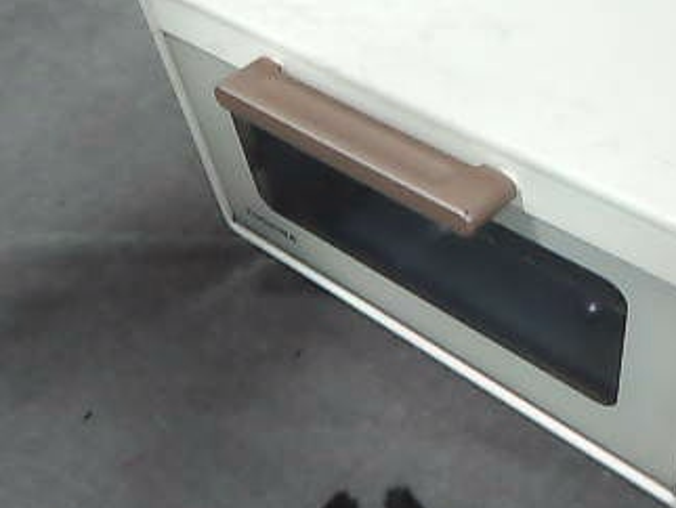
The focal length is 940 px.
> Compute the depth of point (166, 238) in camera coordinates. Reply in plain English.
The z-distance from the camera to point (166, 238) is 24.6 inches.
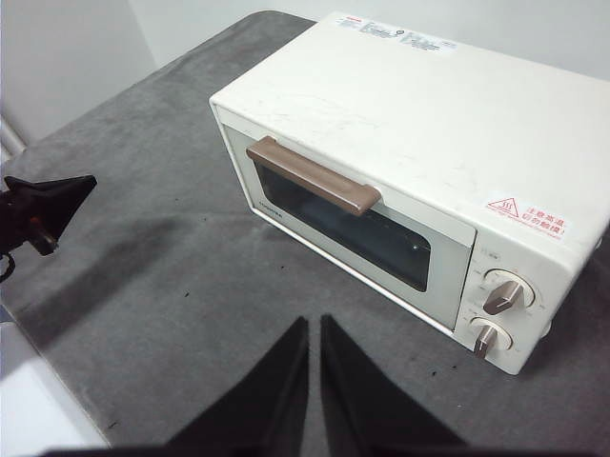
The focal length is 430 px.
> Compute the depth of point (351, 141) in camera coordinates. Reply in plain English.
The z-distance from the camera to point (351, 141) is 14.7 inches.
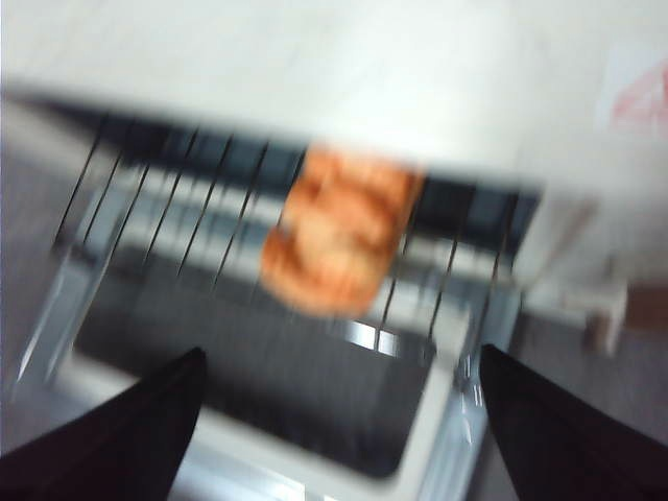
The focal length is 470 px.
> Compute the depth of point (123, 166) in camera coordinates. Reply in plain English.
The z-distance from the camera to point (123, 166) is 13.0 inches.
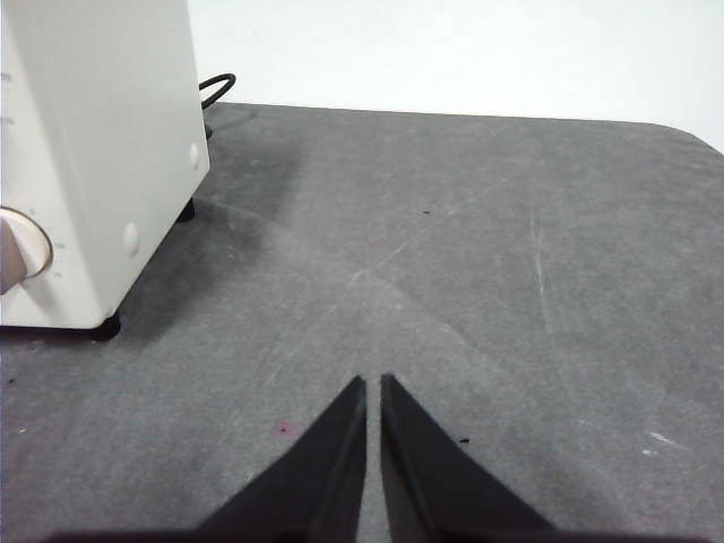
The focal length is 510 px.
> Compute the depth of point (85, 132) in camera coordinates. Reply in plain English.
The z-distance from the camera to point (85, 132) is 9.2 inches.
